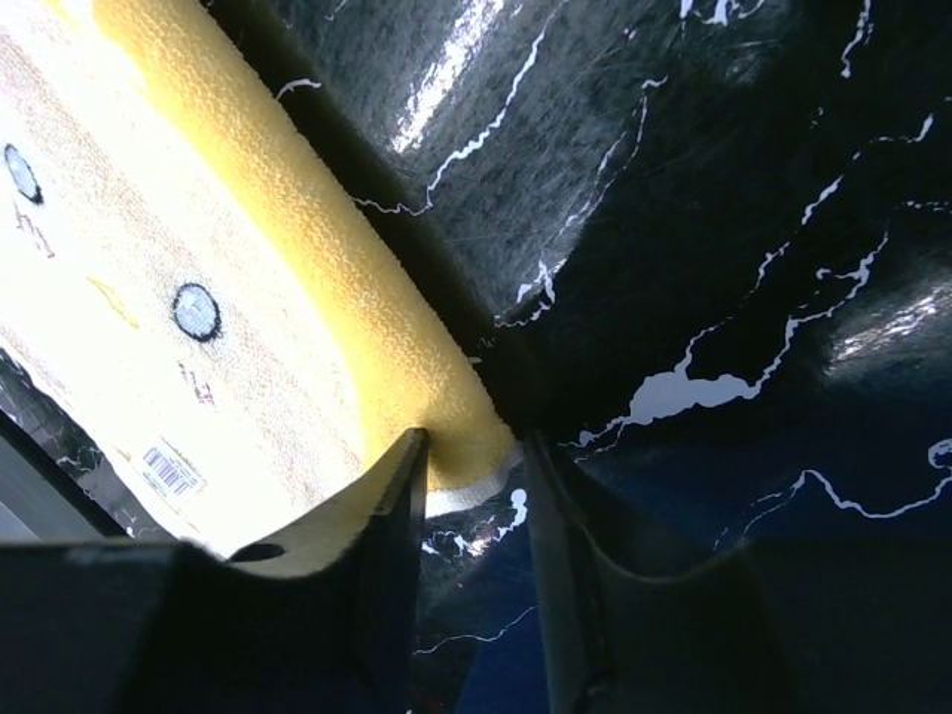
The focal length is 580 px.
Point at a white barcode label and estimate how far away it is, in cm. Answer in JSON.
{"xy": [167, 469], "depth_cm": 25.3}
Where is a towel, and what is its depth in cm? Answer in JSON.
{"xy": [203, 298], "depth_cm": 17.6}
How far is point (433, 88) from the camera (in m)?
0.117
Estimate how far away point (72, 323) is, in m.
0.229
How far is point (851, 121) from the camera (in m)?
0.088
